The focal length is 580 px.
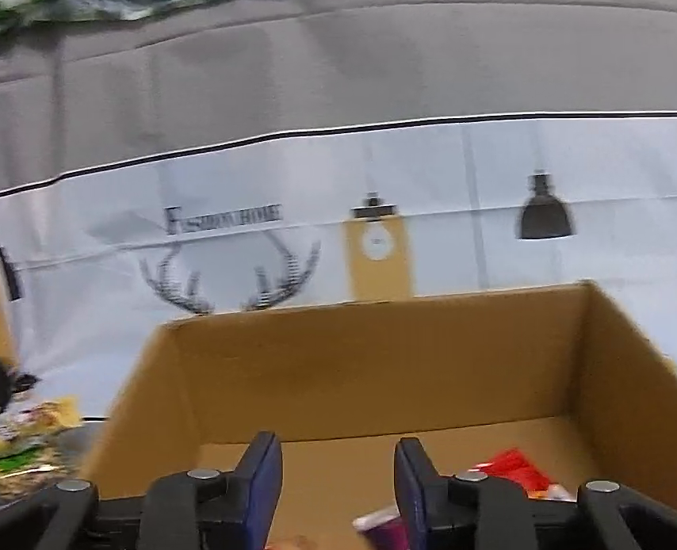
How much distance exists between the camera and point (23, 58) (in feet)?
1.897

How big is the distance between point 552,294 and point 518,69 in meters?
0.304

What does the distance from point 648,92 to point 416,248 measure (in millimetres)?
308

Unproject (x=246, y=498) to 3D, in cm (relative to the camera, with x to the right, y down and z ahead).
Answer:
(-1.6, 3.9, 9.8)

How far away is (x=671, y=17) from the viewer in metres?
0.545

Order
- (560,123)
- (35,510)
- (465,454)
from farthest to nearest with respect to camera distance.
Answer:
(560,123), (465,454), (35,510)

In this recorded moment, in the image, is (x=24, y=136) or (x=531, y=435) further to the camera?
(x=24, y=136)

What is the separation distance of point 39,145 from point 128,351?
0.834 ft

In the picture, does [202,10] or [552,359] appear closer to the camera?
[552,359]

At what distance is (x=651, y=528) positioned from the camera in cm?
7.5

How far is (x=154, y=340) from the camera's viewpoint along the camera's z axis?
352 millimetres

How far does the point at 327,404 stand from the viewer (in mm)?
392

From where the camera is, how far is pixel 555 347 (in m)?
0.372

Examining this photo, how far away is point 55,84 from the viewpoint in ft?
1.919

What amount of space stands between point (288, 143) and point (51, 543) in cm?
53.9

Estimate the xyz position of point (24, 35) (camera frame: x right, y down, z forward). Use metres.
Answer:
(-0.356, -0.279, 0.572)

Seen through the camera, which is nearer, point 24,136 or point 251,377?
point 251,377

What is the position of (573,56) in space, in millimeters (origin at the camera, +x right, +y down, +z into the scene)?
(244, -230, 555)

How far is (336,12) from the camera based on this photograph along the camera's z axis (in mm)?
563

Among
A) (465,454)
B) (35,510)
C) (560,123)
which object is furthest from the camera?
(560,123)

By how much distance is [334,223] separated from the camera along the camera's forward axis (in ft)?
1.902

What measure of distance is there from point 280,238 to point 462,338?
0.266m

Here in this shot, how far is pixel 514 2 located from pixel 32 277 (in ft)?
1.980
